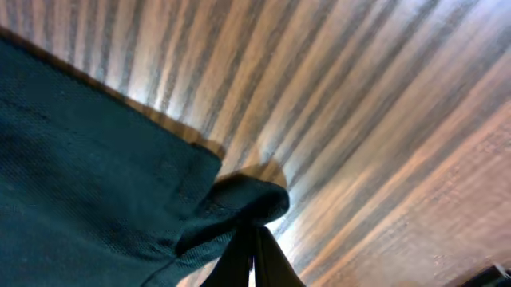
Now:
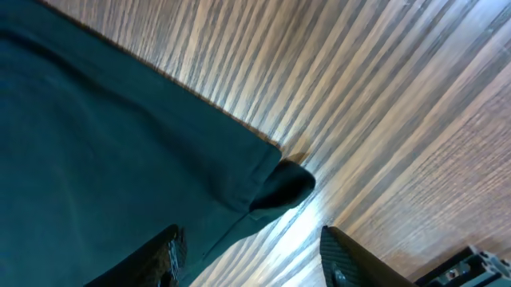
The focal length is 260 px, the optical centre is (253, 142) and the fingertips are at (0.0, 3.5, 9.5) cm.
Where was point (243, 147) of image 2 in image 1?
[147, 156]
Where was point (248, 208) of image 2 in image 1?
[174, 251]
